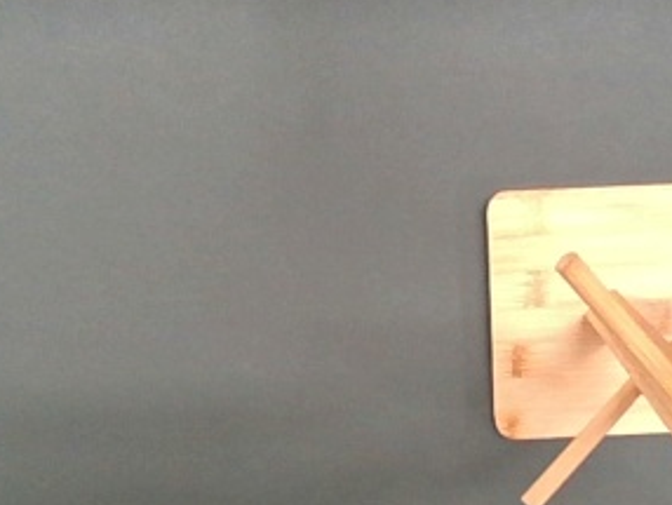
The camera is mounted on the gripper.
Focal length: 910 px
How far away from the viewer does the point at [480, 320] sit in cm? Roughly 58.3 centimetres from the viewpoint.
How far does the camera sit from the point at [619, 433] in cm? 57.8 centimetres from the camera.
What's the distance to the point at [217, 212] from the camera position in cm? Looks like 59.3 centimetres.
